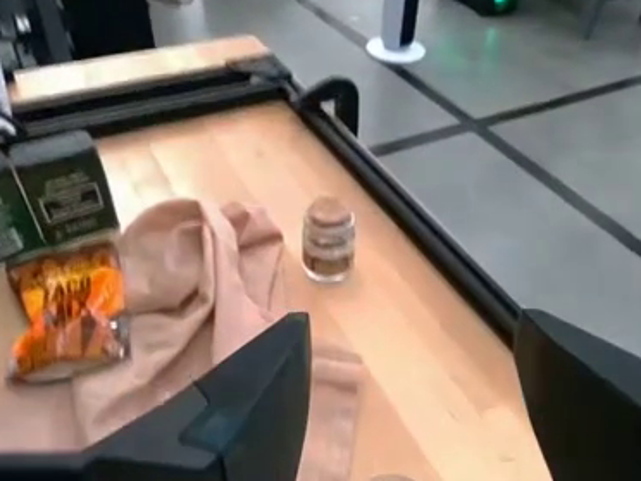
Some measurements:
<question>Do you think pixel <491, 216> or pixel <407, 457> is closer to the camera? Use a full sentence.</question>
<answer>Of pixel <491, 216> and pixel <407, 457>, the one in front from the camera's view is pixel <407, 457>.</answer>
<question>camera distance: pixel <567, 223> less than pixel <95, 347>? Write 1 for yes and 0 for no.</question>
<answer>0</answer>
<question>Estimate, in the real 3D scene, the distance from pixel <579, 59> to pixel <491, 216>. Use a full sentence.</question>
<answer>Pixel <491, 216> lies at a distance from pixel <579, 59> of about 1.55 m.</answer>
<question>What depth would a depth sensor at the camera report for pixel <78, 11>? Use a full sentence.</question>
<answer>By my estimate, pixel <78, 11> is 2.12 m from the camera.</answer>
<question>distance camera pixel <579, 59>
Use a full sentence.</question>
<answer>The distance from the camera to pixel <579, 59> is 2.91 m.</answer>
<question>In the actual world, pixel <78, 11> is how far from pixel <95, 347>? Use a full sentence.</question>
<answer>Pixel <95, 347> lies at a distance from pixel <78, 11> of about 2.10 m.</answer>
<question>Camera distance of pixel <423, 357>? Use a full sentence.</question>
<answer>Measured from the camera, pixel <423, 357> is 0.39 m away.</answer>
